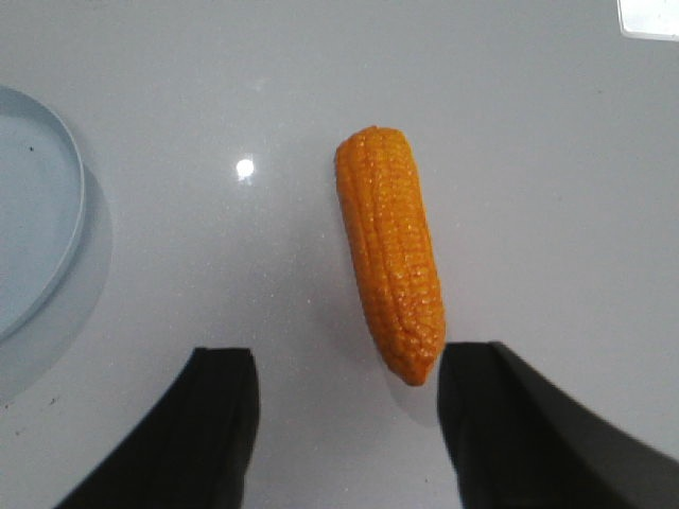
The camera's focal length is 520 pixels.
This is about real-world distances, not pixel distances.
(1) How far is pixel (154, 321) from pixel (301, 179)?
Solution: 116 mm
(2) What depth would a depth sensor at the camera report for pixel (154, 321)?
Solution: 284 mm
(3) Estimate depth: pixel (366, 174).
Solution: 266 mm
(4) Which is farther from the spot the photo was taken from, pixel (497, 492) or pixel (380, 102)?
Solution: Pixel (380, 102)
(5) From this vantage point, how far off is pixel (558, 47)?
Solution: 350 mm
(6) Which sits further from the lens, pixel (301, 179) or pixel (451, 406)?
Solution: Pixel (301, 179)
